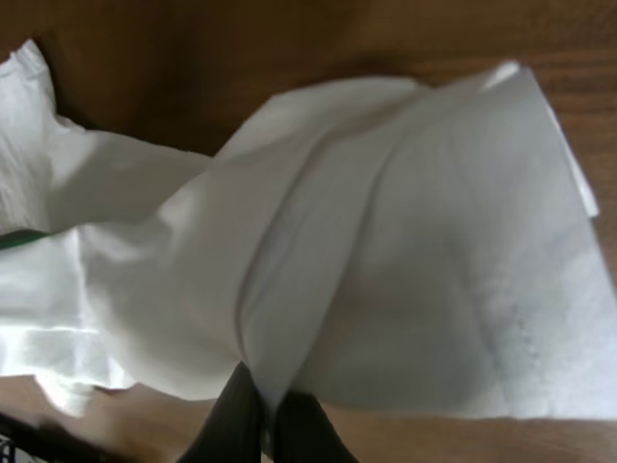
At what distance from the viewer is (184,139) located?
0.959 feet

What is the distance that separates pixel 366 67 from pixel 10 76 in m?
0.317

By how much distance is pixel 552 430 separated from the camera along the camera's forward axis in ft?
0.798

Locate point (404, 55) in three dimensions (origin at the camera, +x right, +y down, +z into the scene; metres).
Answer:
(0.051, -0.094, 0.229)

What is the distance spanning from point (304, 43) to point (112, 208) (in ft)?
0.608

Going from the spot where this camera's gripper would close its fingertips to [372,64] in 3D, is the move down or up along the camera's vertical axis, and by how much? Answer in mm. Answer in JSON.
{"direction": "up", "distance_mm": 127}

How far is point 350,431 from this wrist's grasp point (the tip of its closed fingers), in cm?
22.7

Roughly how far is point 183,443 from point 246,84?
307 mm

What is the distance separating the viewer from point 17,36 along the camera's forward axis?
1.097 ft

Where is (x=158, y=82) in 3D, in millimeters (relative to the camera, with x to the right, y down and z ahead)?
(-108, -107, 291)

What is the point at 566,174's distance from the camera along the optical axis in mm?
209

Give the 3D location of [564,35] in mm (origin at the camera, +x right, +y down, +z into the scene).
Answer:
(118, -90, 203)

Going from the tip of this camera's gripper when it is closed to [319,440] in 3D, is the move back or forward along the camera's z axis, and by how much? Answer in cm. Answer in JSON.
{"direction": "back", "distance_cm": 3.4}

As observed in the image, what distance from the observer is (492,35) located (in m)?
0.213

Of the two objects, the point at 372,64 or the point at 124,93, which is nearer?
the point at 372,64

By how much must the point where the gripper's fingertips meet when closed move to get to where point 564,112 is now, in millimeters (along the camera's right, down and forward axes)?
(131, -91, 115)

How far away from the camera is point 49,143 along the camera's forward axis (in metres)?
0.336

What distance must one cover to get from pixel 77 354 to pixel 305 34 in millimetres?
297

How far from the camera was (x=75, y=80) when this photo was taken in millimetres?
319

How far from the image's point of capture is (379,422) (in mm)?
282

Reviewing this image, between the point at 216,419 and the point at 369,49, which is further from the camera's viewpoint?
the point at 369,49

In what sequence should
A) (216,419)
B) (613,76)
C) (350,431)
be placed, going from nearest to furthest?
(216,419), (613,76), (350,431)

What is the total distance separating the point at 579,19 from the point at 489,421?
0.705ft

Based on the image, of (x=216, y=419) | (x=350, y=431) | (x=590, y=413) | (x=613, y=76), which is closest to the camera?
(x=216, y=419)

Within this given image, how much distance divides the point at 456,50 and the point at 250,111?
124 mm

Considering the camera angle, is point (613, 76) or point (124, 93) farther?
point (124, 93)

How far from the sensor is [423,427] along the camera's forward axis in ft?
0.889
